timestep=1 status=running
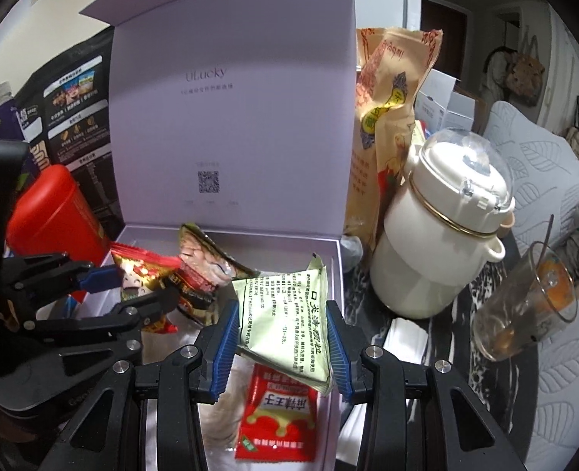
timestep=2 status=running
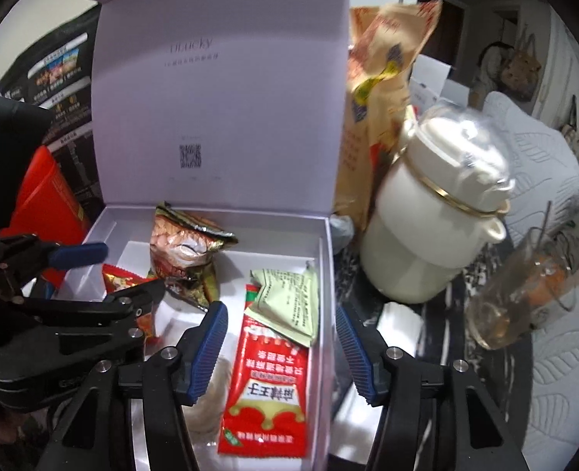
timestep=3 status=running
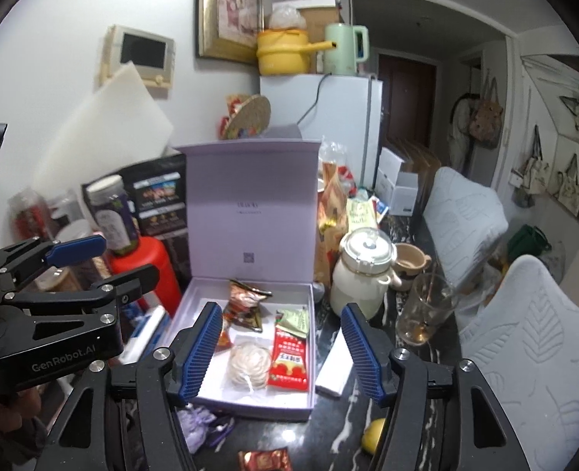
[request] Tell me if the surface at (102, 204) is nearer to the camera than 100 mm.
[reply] no
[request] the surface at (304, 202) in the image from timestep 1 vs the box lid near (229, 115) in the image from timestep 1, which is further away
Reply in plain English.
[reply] The surface at (304, 202) in the image from timestep 1, by depth.
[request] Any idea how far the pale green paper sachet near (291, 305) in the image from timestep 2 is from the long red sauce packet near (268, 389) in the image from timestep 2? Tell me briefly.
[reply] It comes to 61 mm.
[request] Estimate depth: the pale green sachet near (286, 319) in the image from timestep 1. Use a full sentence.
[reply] The pale green sachet near (286, 319) in the image from timestep 1 sits about 104 mm away.
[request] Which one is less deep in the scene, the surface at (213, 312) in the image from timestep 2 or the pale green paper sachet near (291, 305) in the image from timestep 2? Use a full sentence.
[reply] The surface at (213, 312) in the image from timestep 2 is nearer the lens.
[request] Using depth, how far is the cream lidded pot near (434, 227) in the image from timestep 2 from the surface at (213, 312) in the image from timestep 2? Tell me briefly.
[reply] That's roughly 133 mm.
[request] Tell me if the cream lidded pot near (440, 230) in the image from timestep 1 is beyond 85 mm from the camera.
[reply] yes
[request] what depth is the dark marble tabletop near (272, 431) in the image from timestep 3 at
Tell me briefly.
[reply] It's roughly 239 mm from the lens.
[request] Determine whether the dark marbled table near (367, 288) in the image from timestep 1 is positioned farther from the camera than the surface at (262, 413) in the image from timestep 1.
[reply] yes
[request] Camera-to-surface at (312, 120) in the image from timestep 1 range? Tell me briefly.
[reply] 155 mm, roughly.
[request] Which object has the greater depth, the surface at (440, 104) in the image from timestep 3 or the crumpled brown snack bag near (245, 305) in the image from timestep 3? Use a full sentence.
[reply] I think the surface at (440, 104) in the image from timestep 3.
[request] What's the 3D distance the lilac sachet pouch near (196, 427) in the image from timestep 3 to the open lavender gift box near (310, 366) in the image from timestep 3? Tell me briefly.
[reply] That's roughly 180 mm.
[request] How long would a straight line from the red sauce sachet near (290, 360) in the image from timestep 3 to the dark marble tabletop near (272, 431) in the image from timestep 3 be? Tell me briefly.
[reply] About 114 mm, straight-line.
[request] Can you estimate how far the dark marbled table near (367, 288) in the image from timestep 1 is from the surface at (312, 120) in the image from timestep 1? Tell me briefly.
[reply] Estimated: 165 mm.
